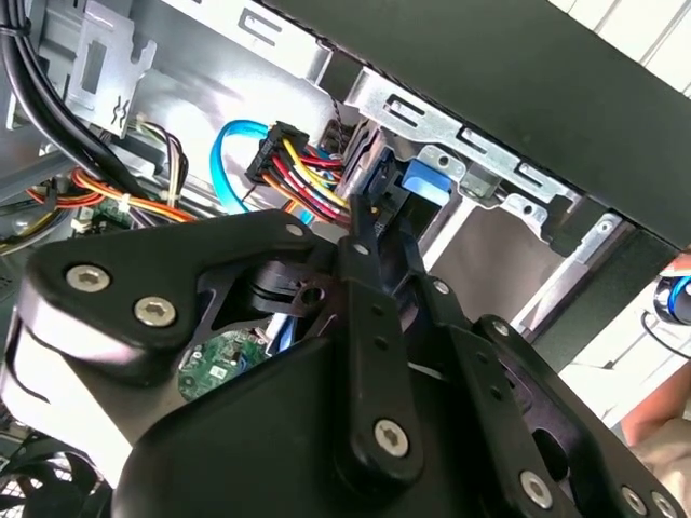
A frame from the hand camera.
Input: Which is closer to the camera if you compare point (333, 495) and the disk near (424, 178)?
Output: point (333, 495)
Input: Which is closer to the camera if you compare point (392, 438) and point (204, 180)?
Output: point (392, 438)
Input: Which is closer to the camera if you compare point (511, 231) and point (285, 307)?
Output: point (285, 307)
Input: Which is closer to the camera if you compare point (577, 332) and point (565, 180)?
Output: point (565, 180)
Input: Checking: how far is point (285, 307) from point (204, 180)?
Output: roughly 23 centimetres
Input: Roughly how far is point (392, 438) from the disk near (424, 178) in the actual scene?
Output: roughly 10 centimetres
